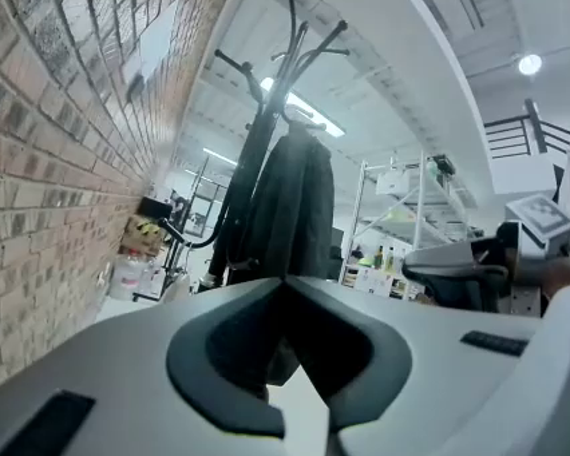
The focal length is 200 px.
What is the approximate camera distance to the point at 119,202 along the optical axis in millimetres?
1086

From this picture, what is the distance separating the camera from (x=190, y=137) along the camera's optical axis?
136.90 inches

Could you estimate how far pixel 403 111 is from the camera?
1.912 metres

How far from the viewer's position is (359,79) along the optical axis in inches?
59.56

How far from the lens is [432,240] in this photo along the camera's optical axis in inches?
81.89

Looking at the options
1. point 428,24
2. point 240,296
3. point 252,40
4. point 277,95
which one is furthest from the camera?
point 252,40

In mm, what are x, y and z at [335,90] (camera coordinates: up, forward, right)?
(1558, 1936, 598)

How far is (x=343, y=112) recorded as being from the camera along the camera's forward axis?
231.0cm

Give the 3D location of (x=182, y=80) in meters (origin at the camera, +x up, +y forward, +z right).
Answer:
(1.106, 1.186, -0.806)

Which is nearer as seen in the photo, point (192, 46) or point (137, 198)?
point (192, 46)

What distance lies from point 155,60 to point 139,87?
0.125 m

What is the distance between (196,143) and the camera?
3.568 metres

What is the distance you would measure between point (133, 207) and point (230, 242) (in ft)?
6.406

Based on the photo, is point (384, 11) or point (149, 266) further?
point (149, 266)

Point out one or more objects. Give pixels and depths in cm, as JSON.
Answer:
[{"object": "black coat", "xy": [285, 205], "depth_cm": 28.3}]

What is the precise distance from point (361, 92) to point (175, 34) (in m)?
2.034

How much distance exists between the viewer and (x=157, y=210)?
2258 mm

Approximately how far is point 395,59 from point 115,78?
181.0 centimetres
